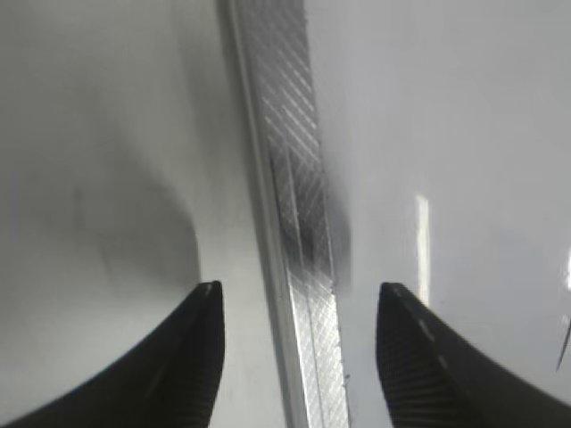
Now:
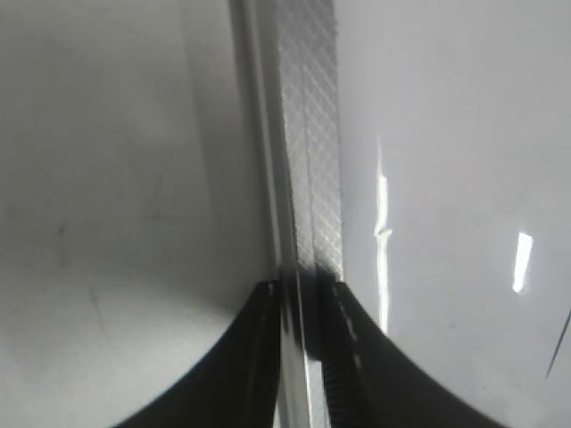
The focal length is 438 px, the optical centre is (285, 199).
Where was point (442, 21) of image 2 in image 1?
[421, 23]
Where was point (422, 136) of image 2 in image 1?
[409, 128]
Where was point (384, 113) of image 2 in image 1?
[371, 106]
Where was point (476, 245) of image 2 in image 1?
[470, 233]
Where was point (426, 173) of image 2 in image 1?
[415, 162]
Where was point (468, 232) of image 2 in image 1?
[461, 219]
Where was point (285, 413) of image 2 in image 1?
[288, 387]
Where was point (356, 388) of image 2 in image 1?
on the gripper
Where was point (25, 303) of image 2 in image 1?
[57, 266]
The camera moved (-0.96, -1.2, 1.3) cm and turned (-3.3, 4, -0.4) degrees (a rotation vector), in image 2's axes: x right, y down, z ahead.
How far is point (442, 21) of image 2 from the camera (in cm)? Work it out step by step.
Same point in image 1: (421, 23)
Lens distortion: small
Corrected for the turn = (421, 23) rotated by (3.3, -4, 0.4) degrees = (392, -2)
Shift in x = 392 - 442 = -50 px
Pixels from centre = 392 - 285 = 107 px
Depth = (focal length * move right - pixels from centre * move ahead) / shift = (438 * (-0.96) - 107 * 1.3) / (-50) = (-420.48 - 139.1) / (-50) = -559.58 / (-50) = 11.2 cm
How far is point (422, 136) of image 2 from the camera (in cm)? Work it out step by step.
Same point in image 1: (409, 128)
Lens distortion: small
Corrected for the turn = (409, 128) rotated by (3.3, -4, 0.4) degrees = (378, 104)
Shift in x = 378 - 422 = -44 px
Pixels from centre = 378 - 285 = 93 px
Depth = (focal length * move right - pixels from centre * move ahead) / shift = (438 * (-0.96) - 93 * 1.3) / (-44) = (-420.48 - 120.9) / (-44) = -541.38 / (-44) = 12.3 cm
